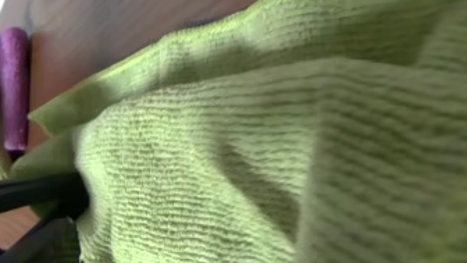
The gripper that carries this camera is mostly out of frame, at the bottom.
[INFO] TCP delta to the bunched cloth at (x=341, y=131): Right by 21 millimetres, up by 31 millimetres and back by 2 millimetres
